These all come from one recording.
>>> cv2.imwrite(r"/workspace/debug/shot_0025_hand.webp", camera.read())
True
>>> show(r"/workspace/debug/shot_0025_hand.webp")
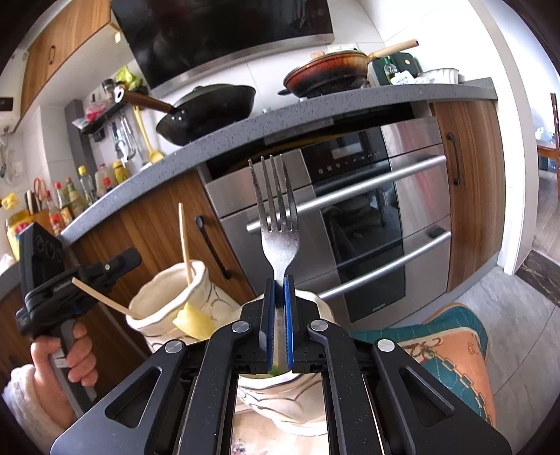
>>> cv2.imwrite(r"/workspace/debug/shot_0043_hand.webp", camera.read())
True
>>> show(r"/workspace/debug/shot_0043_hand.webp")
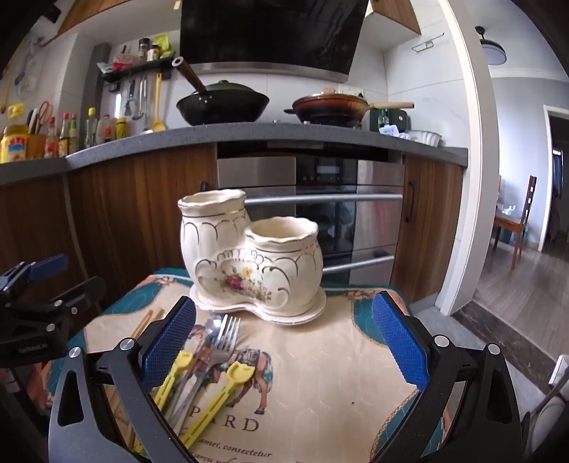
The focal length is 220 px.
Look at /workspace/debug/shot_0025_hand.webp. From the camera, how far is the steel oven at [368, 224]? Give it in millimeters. 466
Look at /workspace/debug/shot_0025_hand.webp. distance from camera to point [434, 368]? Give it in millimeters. 131
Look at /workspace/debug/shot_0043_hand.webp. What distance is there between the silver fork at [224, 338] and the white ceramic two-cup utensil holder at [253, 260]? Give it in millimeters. 100
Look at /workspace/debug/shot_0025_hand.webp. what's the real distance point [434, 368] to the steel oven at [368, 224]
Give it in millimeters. 369
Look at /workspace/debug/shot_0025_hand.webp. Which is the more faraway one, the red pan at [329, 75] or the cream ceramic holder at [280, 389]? red pan
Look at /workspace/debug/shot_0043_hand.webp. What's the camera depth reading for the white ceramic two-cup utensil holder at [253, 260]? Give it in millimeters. 221
